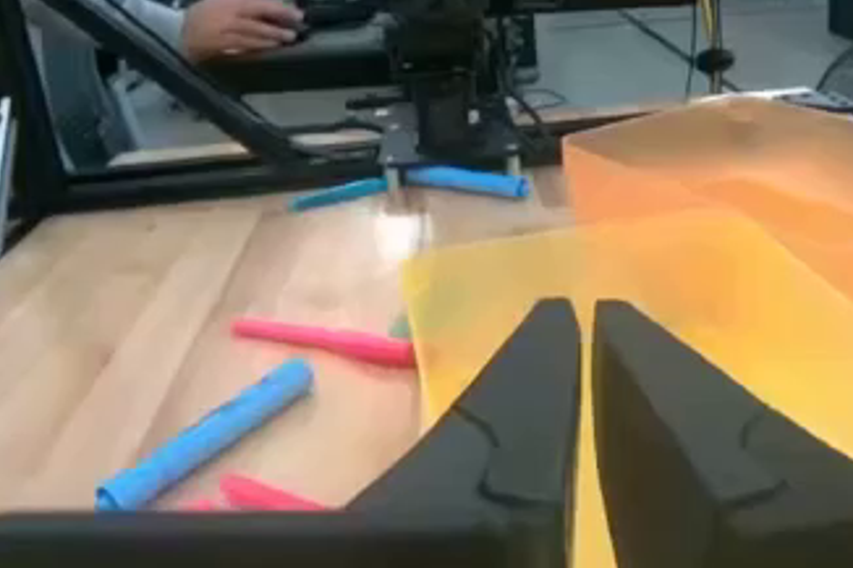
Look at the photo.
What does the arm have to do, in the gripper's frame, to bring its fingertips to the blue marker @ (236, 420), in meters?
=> left by 0.138m, down by 0.187m, forward by 0.241m
